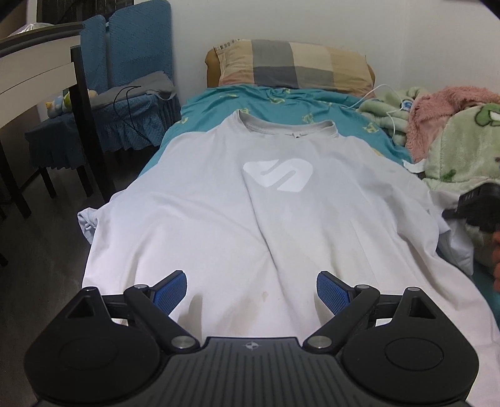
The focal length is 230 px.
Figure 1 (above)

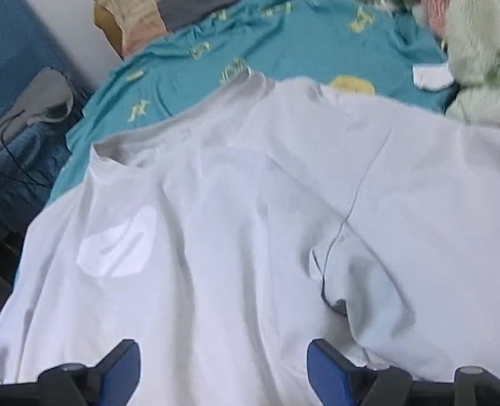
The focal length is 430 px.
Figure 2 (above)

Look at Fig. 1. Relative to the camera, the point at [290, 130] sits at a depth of 0.484 m.
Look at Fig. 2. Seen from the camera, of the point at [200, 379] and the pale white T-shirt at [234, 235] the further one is the pale white T-shirt at [234, 235].
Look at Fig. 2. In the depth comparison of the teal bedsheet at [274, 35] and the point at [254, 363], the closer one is the point at [254, 363].
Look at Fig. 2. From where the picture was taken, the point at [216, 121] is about 0.469 m away.
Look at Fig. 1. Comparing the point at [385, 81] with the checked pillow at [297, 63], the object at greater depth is the point at [385, 81].
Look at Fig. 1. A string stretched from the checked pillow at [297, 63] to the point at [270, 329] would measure 0.975 m.
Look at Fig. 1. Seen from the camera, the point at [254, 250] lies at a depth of 0.235 m.
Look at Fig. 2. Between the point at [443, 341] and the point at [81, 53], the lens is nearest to the point at [443, 341].
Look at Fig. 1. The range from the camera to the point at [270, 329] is 0.173 m.
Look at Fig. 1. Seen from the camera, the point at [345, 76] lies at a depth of 0.821 m.
